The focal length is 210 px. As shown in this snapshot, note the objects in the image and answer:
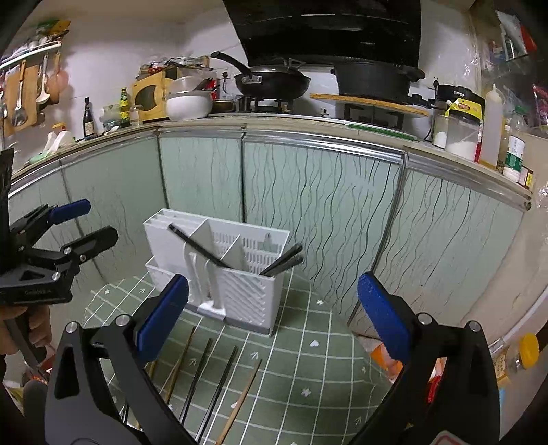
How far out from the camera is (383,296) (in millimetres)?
84

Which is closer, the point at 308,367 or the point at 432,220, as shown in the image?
the point at 308,367

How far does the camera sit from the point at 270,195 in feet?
2.07

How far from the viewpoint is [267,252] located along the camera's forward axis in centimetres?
33.7

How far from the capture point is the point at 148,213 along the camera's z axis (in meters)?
0.84

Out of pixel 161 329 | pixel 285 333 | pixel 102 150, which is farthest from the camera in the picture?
pixel 102 150

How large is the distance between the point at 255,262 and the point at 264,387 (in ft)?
0.70

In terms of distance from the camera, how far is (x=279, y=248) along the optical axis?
327 millimetres

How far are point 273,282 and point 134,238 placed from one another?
31.86 inches

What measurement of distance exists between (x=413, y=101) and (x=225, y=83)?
108.9cm

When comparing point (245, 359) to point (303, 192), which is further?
point (303, 192)

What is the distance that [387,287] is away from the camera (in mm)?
543

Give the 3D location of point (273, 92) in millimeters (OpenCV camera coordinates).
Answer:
(5, -489, 711)

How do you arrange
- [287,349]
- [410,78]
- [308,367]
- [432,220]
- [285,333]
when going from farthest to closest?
1. [410,78]
2. [432,220]
3. [285,333]
4. [287,349]
5. [308,367]

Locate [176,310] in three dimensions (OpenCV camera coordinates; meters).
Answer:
(-0.047, 0.046, 0.090)

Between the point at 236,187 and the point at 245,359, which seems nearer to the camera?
the point at 245,359

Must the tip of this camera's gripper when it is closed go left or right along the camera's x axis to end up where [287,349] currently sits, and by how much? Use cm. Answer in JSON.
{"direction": "right", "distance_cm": 2.6}

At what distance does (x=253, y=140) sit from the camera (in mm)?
576

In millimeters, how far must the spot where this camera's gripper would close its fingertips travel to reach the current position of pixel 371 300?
61

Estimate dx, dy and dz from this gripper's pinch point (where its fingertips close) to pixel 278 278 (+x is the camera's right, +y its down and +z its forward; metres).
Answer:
(0.009, 0.047, 0.160)

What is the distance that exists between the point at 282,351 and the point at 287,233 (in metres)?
0.21

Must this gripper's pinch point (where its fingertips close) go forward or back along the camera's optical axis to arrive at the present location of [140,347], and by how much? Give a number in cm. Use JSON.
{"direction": "back", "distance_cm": 7.3}

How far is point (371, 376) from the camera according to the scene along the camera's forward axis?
25.1cm

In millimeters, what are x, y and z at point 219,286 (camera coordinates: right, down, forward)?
(-78, 101, 295)

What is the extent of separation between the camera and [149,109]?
921 millimetres

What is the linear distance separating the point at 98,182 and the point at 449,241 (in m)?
1.13

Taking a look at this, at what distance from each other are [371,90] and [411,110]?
0.15 metres
